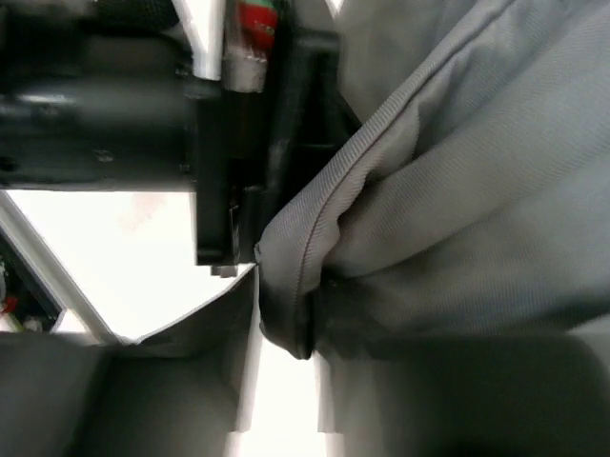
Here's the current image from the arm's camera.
depth at the spot at pixel (314, 245) - 11.9 centimetres
camera-to-spot at pixel (508, 278) distance - 15.1 centimetres
distance from camera to the spot at pixel (22, 214) - 39.1 centimetres
the spot at pixel (438, 88) distance from lens - 13.8 centimetres
the spot at pixel (168, 106) ↔ the spot at pixel (508, 278) distance - 14.1 centimetres
estimated depth of the spot at pixel (404, 258) - 15.0 centimetres
the spot at pixel (168, 106) distance from lens - 10.9 centimetres
